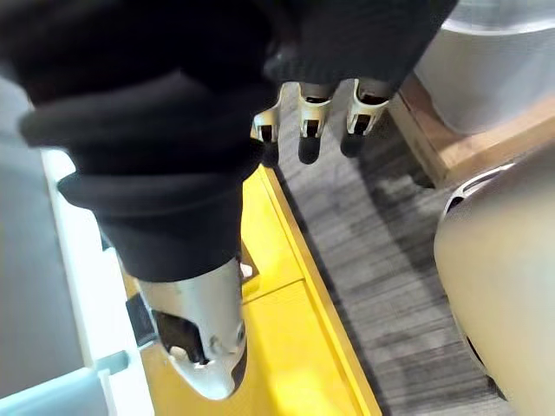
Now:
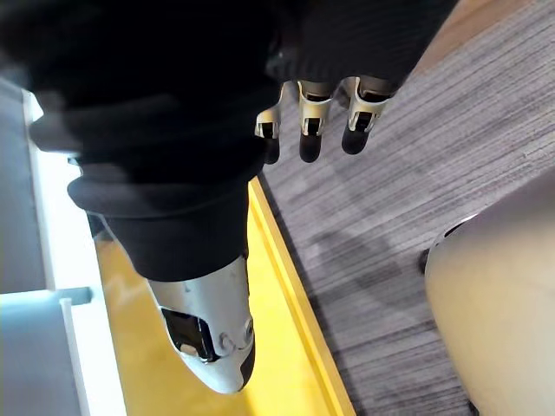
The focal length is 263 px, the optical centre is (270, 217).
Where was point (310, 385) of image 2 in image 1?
out of view
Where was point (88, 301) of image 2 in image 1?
[126, 366]
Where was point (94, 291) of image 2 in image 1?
[130, 355]
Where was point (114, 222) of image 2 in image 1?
on the gripper
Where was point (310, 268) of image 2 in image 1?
[385, 375]
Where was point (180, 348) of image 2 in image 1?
on the gripper
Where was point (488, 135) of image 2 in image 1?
out of view
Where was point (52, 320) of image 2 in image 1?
[93, 397]
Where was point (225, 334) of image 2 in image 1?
on the gripper
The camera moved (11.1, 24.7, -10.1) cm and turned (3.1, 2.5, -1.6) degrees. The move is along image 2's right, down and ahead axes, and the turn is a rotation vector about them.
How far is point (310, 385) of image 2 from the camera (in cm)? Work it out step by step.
Same point in image 1: out of view, so can't triangulate
Depth by eye ≈ 40.9 cm
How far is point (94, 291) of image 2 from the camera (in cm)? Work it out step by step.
Same point in image 1: (130, 355)
Lens distortion: small
With the camera's turn undone = (130, 355) rotated by (-3.1, -2.5, 1.6) degrees = (106, 373)
Shift in y = 373 - 291 = 82 px
Pixels from centre = 373 - 217 = 156 px
Depth = (focal length * move down - pixels from centre * move ahead) / shift = (263 * 24.7 - 156 * (-10.1)) / 82 = (6496.1 - (-1575.6)) / 82 = 8071.7 / 82 = 98.4 cm
